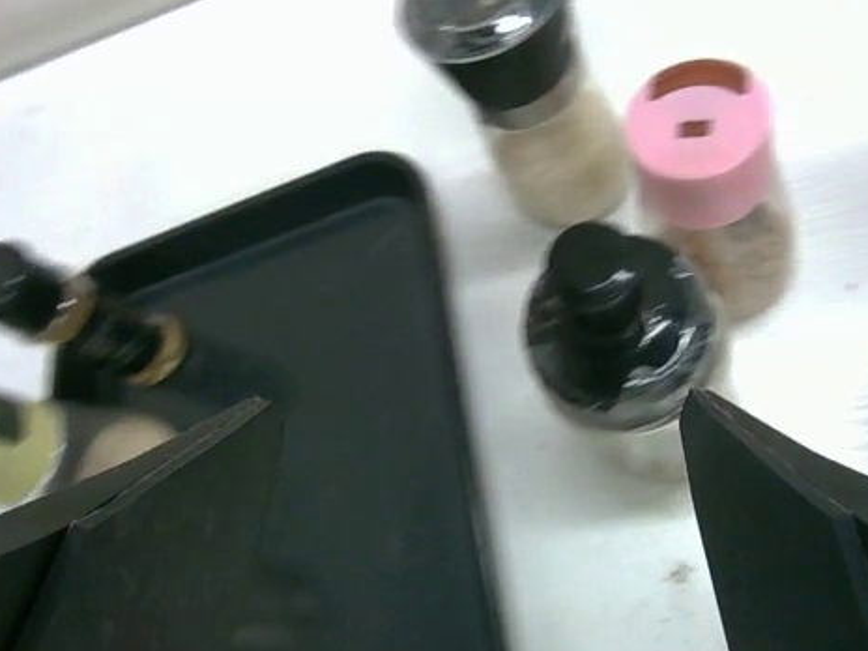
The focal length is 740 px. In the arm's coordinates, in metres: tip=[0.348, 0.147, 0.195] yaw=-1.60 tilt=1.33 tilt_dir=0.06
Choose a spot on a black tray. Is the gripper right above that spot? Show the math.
Black tray: pixel (305, 290)
Spot straight below the gripper: (643, 535)
Error right in the picture ≈ -0.169 m
Error up in the picture ≈ 0.137 m
Picture right, in the arm's axes = (cos(yaw), sin(yaw)) = (cos(-1.60), sin(-1.60)) = (-0.029, -1.000)
Picture up, in the arm's axes = (-sin(yaw), cos(yaw)) = (1.000, -0.029)
Move = error right × picture right + error up × picture up = -0.169 × (-0.029, -1.000) + 0.137 × (1.000, -0.029) = (0.142, 0.165) m
Target = tip + move = (0.348, 0.147) + (0.142, 0.165) = (0.490, 0.312) m
Length of the move = √(0.142² + 0.165²) = 0.218 m
Lined up (within 0.02 m)? 0.218 ≥ 0.02, so no
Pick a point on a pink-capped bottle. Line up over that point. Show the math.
Pink-capped bottle: pixel (700, 128)
Spot straight below the gripper: (643, 535)
Error right in the picture ≈ 0.049 m
Error up in the picture ≈ 0.106 m
Picture right, in the arm's axes = (cos(yaw), sin(yaw)) = (cos(-1.60), sin(-1.60)) = (-0.029, -1.000)
Picture up, in the arm's axes = (-sin(yaw), cos(yaw)) = (1.000, -0.029)
Move = error right × picture right + error up × picture up = 0.049 × (-0.029, -1.000) + 0.106 × (1.000, -0.029) = (0.105, -0.052) m
Target = tip + move = (0.348, 0.147) + (0.105, -0.052) = (0.453, 0.095) m
Length of the move = √(0.105² + (-0.052)²) = 0.117 m
Lined up before moving (within 0.02 m)? 0.117 ≥ 0.02, so no
